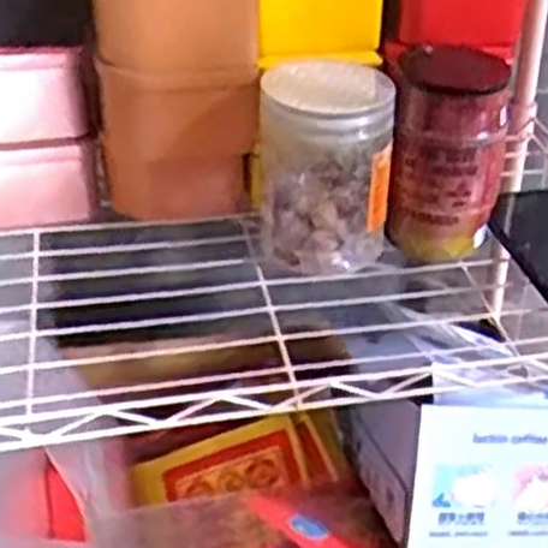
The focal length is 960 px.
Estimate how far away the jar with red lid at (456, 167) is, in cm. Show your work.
Edge pixels: (452, 46), (444, 262)
True size ≈ 14.9 cm
Size in the image = √((452 - 444)² + (262 - 46)²) = 216 px
Distance from the camera = focal length · true size / size in the image = 960 · 14.9 / 216 = 66.2 cm
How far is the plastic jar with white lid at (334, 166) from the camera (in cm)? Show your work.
Edge pixels: (328, 59), (323, 274)
True size ≈ 14.4 cm
Size in the image = √((328 - 323)² + (274 - 59)²) = 215 px
Distance from the camera = focal length · true size / size in the image = 960 · 14.4 / 215 = 64.3 cm
